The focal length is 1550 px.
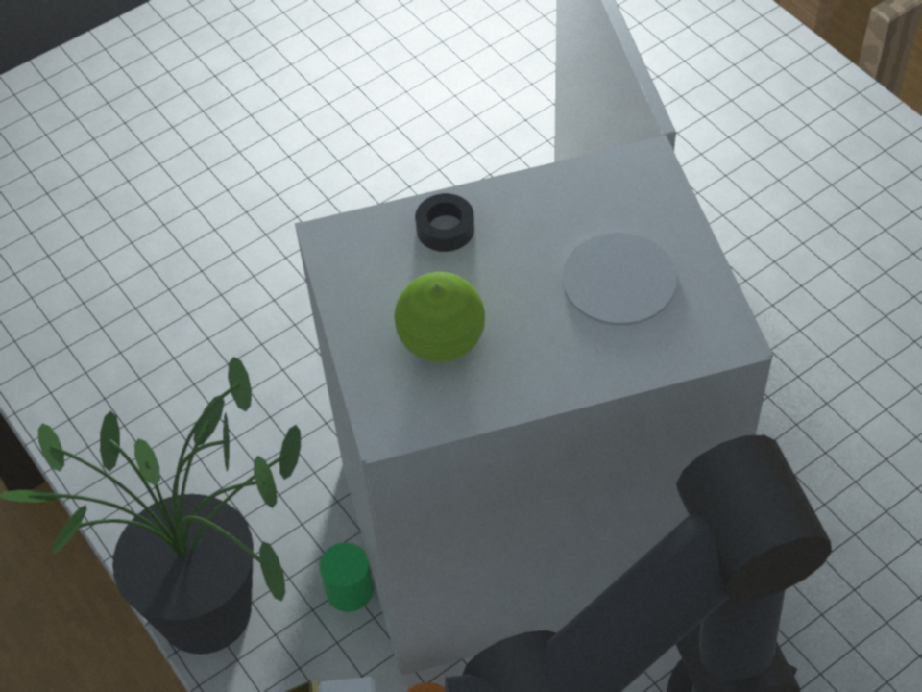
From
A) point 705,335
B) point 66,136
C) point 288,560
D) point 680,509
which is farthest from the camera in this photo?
point 66,136

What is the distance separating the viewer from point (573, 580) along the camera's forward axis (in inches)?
61.52

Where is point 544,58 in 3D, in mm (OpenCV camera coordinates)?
(115, -400, 2151)

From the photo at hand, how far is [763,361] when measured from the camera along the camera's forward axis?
1.323 meters

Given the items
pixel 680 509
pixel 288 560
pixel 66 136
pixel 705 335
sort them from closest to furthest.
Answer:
pixel 705 335 < pixel 680 509 < pixel 288 560 < pixel 66 136

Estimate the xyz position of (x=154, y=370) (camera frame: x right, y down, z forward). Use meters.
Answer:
(-0.371, 0.030, 1.871)

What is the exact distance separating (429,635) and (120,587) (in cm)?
31.6

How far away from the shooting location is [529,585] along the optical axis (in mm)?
1544

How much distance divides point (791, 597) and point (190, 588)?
0.637 m

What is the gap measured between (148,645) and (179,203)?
0.967 meters

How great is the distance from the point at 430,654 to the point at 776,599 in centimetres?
43.0

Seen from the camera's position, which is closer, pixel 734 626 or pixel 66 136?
pixel 734 626

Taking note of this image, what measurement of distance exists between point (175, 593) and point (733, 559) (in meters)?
0.614

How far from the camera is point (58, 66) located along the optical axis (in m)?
2.180

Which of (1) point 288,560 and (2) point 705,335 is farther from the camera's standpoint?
(1) point 288,560

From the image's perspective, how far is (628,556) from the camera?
5.096ft

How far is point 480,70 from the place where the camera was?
84.32 inches

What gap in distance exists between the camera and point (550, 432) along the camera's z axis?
1320 millimetres

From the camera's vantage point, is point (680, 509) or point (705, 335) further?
point (680, 509)

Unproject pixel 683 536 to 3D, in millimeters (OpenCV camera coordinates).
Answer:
(178, 153, 1239)

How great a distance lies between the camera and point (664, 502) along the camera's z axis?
1480 mm

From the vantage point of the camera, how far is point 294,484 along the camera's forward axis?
5.809 feet

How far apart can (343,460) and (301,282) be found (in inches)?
12.10
